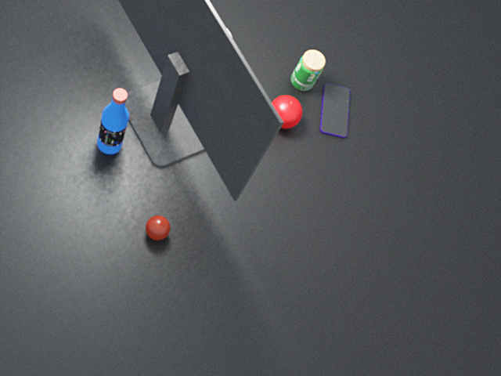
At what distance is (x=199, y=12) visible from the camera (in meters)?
1.633

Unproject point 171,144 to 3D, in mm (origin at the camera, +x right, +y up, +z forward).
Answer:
(-193, 107, 2002)

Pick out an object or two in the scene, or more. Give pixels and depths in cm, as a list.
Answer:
- monitor (200,92): 177.3 cm
- jar (308,70): 209.6 cm

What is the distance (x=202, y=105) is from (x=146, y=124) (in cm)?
26.3

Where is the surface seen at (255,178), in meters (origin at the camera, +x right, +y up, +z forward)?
(0.013, 0.024, 2.034)

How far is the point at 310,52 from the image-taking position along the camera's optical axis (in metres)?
2.100

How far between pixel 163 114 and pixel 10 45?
0.429 m

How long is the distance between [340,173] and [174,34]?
0.595 meters

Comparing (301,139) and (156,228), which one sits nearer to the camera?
(156,228)

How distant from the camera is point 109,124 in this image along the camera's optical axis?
1.834 meters

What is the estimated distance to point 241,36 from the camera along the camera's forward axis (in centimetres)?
220.2

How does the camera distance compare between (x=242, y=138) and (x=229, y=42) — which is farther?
(x=242, y=138)

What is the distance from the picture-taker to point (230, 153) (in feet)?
5.780

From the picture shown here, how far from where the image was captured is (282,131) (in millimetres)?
2112

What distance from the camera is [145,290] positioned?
1.844 metres

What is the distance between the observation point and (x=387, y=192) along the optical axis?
211.6cm

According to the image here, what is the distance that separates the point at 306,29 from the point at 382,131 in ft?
1.179

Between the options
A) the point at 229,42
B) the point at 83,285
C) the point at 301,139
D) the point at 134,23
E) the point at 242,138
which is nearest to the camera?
the point at 229,42
